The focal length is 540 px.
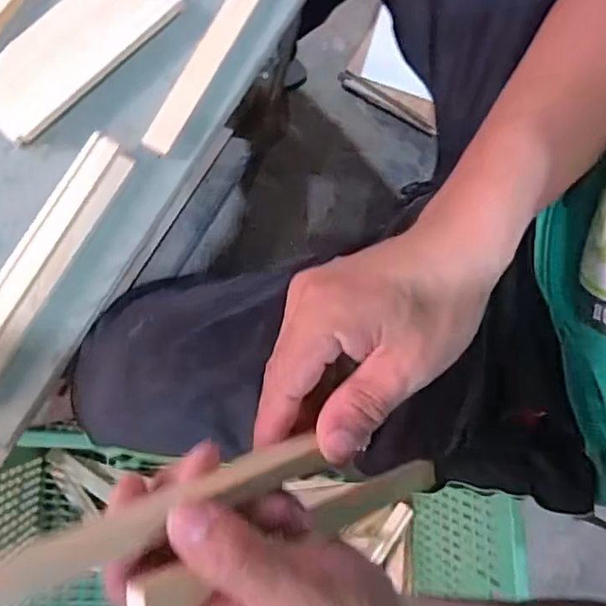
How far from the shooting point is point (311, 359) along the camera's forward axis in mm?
253

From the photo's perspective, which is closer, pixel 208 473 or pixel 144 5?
pixel 208 473

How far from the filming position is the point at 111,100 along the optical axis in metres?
0.437

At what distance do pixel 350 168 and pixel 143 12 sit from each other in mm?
587

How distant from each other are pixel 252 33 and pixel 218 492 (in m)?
0.404

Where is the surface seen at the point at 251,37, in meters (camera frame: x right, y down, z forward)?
(-0.047, -0.238, 0.472)

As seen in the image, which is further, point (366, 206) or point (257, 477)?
point (366, 206)

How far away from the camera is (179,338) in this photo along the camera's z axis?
15.26 inches

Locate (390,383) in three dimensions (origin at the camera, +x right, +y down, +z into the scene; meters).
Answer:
(0.039, 0.036, 0.258)

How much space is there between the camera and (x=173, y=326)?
1.287 feet

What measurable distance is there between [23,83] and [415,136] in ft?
2.476

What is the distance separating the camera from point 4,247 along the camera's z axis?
15.89 inches

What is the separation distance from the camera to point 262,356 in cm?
39.3

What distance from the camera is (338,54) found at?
1.006 meters

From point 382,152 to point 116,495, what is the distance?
0.888 metres

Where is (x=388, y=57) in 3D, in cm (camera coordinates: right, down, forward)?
(14.8, -44.1, 97.3)

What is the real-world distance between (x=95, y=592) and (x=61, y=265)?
0.629m

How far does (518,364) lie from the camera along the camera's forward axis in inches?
16.76

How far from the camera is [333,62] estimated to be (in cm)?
100.0

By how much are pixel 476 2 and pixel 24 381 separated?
1.586 feet

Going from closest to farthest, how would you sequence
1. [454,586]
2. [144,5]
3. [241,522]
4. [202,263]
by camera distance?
[241,522]
[144,5]
[454,586]
[202,263]

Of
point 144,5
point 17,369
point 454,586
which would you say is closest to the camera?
point 17,369

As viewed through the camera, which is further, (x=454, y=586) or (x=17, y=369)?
(x=454, y=586)
